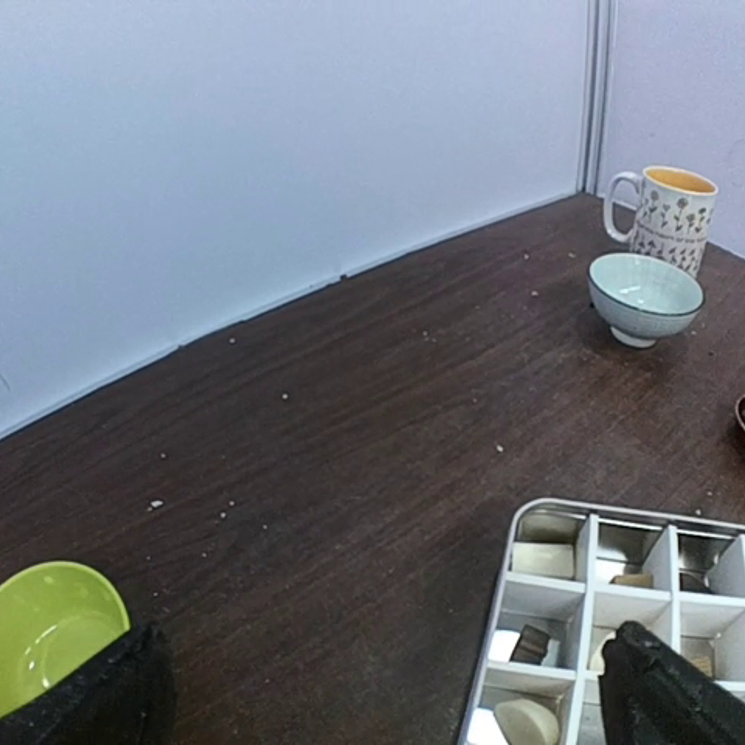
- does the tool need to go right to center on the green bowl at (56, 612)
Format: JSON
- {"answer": false}
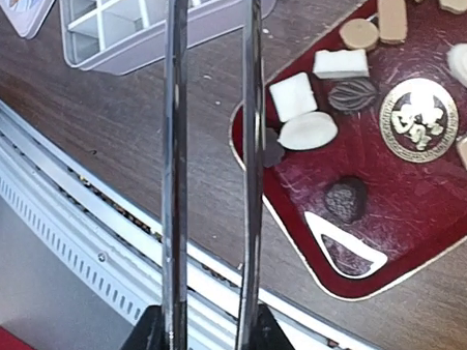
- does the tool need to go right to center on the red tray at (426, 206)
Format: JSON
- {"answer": true}
